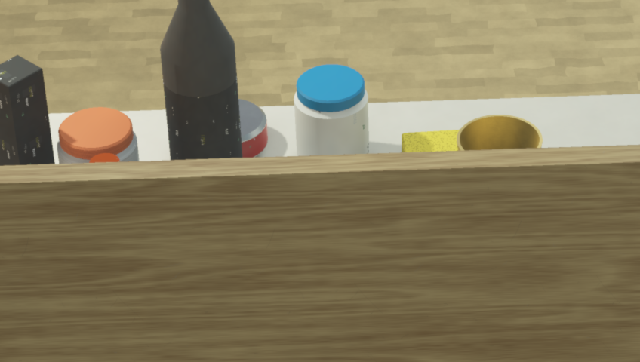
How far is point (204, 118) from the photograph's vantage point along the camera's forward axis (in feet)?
7.34

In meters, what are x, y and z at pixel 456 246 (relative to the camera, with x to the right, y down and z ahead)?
(0.094, 0.045, 1.508)

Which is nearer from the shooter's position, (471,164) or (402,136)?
(471,164)

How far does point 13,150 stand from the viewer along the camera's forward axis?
7.286 ft

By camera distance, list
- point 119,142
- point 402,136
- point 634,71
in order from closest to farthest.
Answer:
point 119,142, point 402,136, point 634,71

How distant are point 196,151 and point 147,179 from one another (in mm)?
791

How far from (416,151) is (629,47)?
1.67m

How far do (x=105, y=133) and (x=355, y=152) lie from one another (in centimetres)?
28.6

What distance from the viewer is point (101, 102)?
12.657 feet

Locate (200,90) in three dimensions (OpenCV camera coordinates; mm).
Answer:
(-121, -92, 2216)

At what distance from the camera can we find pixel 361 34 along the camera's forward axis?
400.5 cm

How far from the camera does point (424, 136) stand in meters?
2.37

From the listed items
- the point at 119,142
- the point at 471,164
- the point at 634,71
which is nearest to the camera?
the point at 471,164

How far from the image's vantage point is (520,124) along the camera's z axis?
7.391ft

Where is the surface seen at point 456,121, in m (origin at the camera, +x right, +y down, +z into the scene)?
(0.151, -0.066, 2.430)

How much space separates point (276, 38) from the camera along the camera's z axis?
400.3 cm

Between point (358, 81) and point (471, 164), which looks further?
point (358, 81)

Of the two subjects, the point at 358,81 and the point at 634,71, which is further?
the point at 634,71

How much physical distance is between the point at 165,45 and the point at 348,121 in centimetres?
22.1

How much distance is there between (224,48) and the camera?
7.249ft

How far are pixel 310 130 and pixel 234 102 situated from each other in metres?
0.11

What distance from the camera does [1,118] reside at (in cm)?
220.8

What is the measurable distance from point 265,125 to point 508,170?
0.93m
